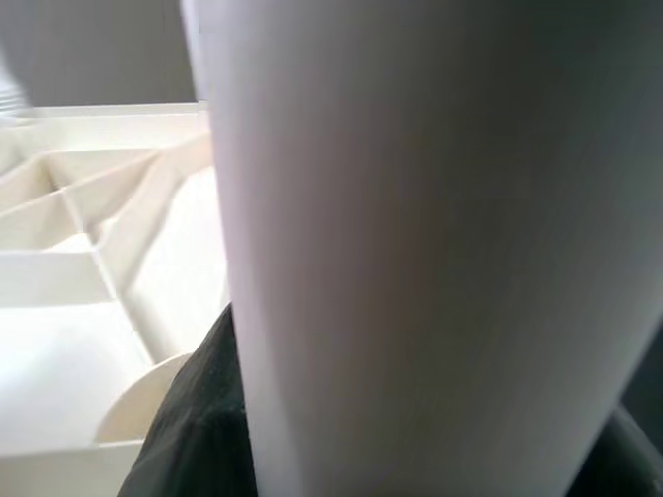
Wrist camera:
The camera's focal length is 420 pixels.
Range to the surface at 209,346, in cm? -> 6.5 cm
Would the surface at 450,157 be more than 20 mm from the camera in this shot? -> Yep
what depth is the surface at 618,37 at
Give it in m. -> 0.041 m
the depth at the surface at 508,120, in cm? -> 4.4 cm
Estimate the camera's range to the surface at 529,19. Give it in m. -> 0.040 m
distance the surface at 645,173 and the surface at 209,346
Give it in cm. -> 6.1 cm
